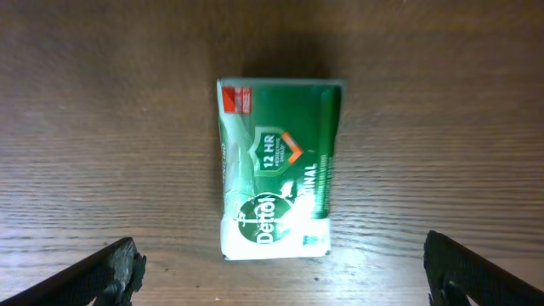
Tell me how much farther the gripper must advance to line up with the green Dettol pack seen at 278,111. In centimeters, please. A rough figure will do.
4 cm
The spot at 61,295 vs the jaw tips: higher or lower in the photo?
lower
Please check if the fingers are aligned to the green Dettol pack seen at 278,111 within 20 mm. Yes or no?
no
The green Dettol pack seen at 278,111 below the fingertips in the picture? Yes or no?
no
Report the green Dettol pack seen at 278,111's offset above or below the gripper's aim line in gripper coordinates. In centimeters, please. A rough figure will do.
up 4 cm
